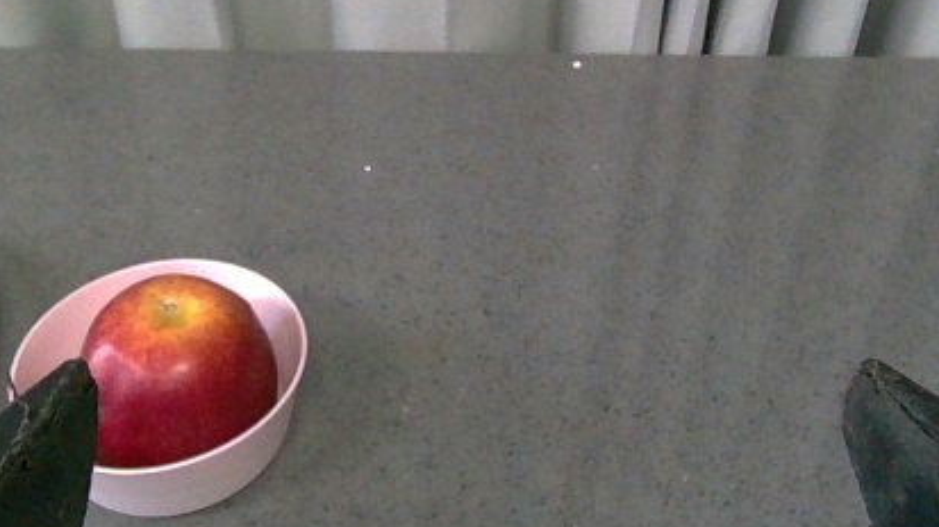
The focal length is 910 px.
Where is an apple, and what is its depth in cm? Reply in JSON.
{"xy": [180, 353], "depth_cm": 33.6}
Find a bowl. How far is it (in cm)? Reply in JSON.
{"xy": [201, 480], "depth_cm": 34.4}
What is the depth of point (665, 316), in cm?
45.6
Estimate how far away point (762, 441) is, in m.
0.388
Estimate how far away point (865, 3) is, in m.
0.672
